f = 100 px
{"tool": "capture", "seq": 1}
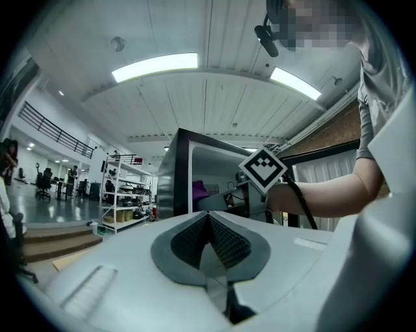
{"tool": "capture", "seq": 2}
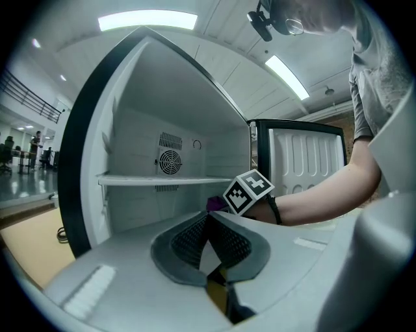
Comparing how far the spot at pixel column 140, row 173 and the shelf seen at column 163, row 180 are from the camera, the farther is the spot at pixel column 140, row 173.
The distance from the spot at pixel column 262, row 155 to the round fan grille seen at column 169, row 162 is 0.3 m.
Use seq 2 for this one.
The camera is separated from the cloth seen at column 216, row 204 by 0.3 m.
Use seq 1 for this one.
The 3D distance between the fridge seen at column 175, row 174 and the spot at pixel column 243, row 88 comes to 2.1 m.
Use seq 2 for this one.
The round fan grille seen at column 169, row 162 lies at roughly 0.3 m from the camera.
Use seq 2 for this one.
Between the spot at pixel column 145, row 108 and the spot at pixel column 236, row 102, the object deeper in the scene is the spot at pixel column 236, row 102.
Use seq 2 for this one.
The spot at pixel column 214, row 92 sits 0.2 m from the camera.
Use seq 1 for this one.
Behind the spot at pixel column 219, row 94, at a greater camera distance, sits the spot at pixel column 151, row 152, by 2.2 m.
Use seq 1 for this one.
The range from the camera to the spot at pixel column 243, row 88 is 1.5 m.
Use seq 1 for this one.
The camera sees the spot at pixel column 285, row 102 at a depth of 1.7 m.
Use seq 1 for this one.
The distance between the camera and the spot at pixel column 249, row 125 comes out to 2.6 m.
